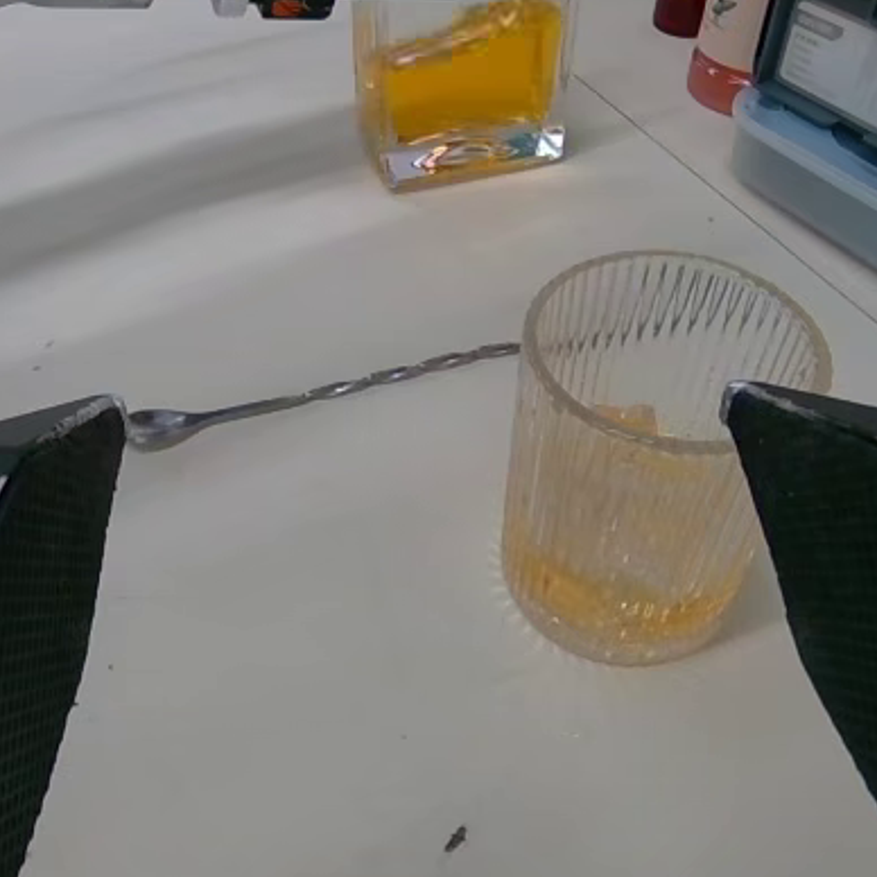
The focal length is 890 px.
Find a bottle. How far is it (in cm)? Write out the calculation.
Location: (462, 75)
Edge pixels: (353, 7), (572, 2)
Size in pixels = sqrt((572 - 353)**2 + (7 - 2)**2) = 219 px
Real size ~ 9.3 cm
Distance from the camera = focal length * real size / size in pixels = 890 * 9.3 / 219 = 37.8 cm
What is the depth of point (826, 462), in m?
0.083
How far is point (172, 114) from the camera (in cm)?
47.0
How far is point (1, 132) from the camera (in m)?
0.462
